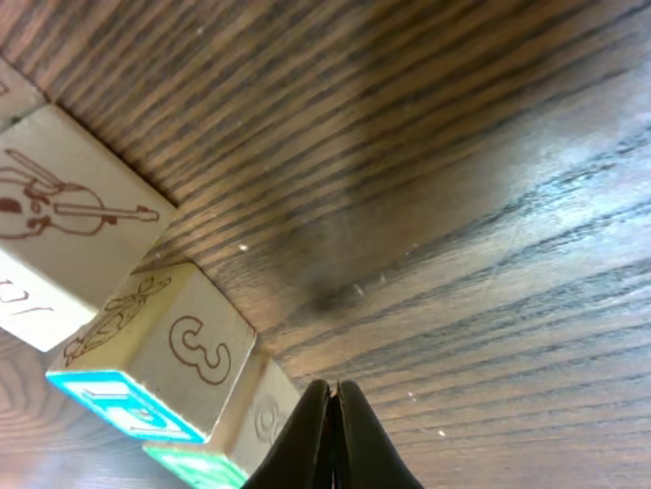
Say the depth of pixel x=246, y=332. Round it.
Around 12 centimetres
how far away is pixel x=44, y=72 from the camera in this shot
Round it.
Around 8 centimetres
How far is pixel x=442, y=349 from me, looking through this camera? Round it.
Around 10 centimetres
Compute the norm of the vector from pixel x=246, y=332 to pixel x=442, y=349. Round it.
Around 5 centimetres
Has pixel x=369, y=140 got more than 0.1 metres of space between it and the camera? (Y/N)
N
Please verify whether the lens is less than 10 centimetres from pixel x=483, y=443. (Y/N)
N
